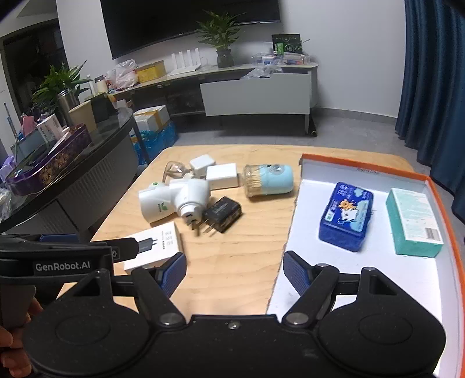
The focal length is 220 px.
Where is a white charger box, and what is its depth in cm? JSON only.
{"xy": [158, 246], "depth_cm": 25.5}
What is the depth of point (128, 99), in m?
1.312
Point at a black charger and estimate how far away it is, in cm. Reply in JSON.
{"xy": [222, 214], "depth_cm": 28.9}
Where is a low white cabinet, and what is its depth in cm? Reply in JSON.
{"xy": [256, 93], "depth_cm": 104.4}
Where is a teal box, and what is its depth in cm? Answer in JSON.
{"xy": [414, 221], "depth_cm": 21.1}
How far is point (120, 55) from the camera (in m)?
1.318
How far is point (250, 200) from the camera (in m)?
0.332
